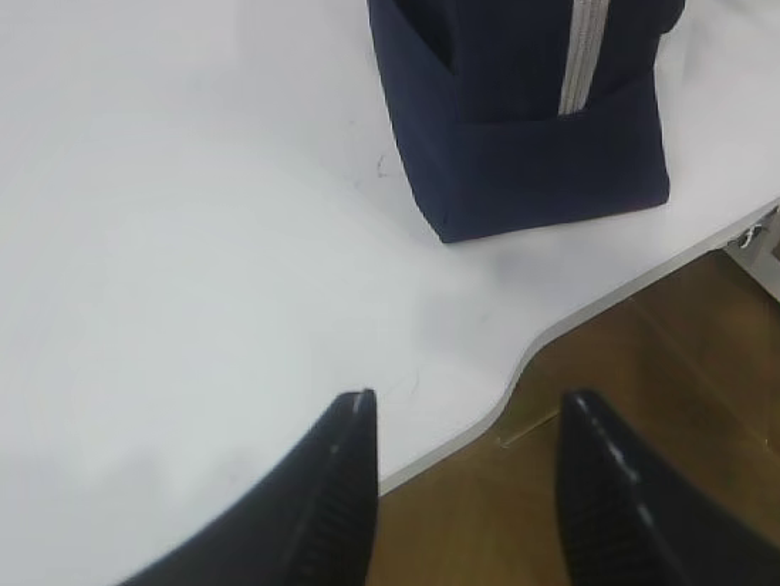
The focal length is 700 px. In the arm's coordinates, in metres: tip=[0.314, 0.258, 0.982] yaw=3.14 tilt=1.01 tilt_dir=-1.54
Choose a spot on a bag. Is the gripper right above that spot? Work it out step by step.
Bag: pixel (516, 44)
Where the gripper would land: below the picture
Error right in the picture ≈ 0.018 m
Error up in the picture ≈ 0.202 m
Picture right, in the arm's axes = (cos(yaw), sin(yaw)) = (cos(3.14), sin(3.14)) = (-1.000, 0.002)
Picture up, in the arm's axes = (-sin(yaw), cos(yaw)) = (-0.002, -1.000)
Move = error right × picture right + error up × picture up = 0.018 × (-1.000, 0.002) + 0.202 × (-0.002, -1.000) = (-0.018, -0.202) m
New position = tip + move = (0.314, 0.258) + (-0.018, -0.202) = (0.296, 0.056) m
Distance to move = √((-0.018)² + (-0.202)²) = 0.203 m
Lined up (within 0.02 m)? 0.203 ≥ 0.02, so no
